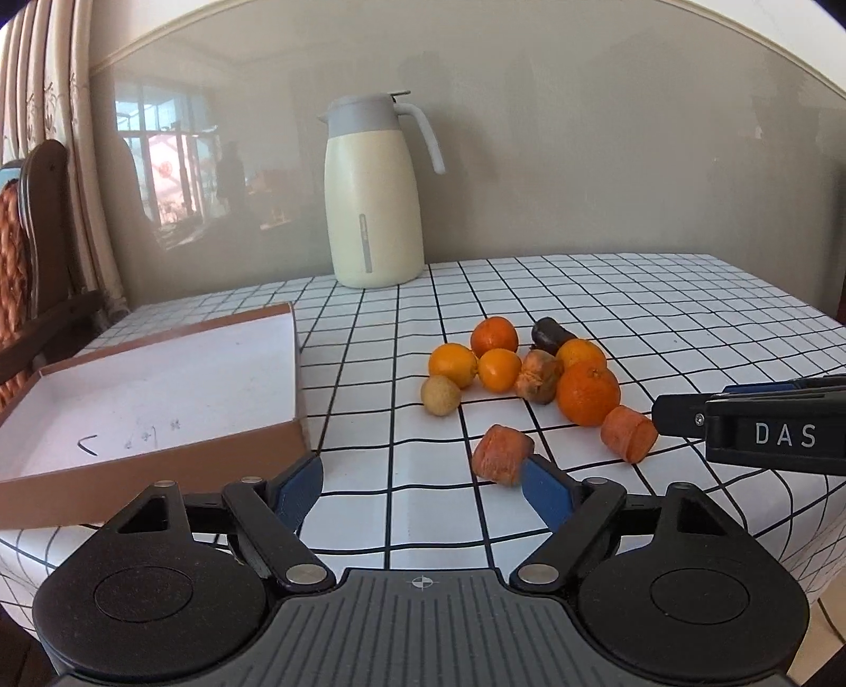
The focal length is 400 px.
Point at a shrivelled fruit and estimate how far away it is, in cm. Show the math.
Location: (503, 449)
Endpoints: (489, 479), (514, 429)
Size in pixels = √((514 − 489)² + (479 − 429)²) = 56 px
Actual size ≈ 2.9 cm
Depth = focal length × actual size / size in pixels = 400 × 2.9 / 56 = 20.7 cm
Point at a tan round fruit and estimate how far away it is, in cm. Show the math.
Location: (439, 392)
Endpoints: (440, 375), (440, 416)
Size in pixels = 416 − 375 = 41 px
Actual size ≈ 2.7 cm
Depth = focal length × actual size / size in pixels = 400 × 2.7 / 41 = 26.3 cm
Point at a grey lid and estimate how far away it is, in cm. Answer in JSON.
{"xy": [350, 113], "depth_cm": 43.0}
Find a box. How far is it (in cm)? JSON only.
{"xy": [201, 406], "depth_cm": 29.5}
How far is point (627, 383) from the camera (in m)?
0.277
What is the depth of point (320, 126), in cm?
54.1
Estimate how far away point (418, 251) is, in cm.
54.6
